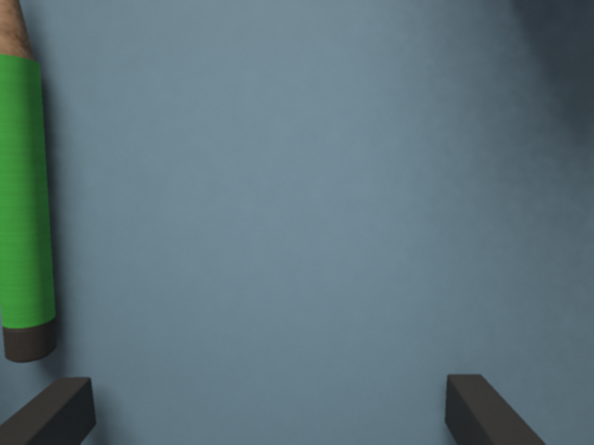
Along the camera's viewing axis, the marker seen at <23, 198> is 0.09 m out.
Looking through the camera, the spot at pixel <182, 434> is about 0.11 m away.
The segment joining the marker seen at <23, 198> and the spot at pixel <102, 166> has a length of 0.02 m.
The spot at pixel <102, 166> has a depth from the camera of 0.09 m.
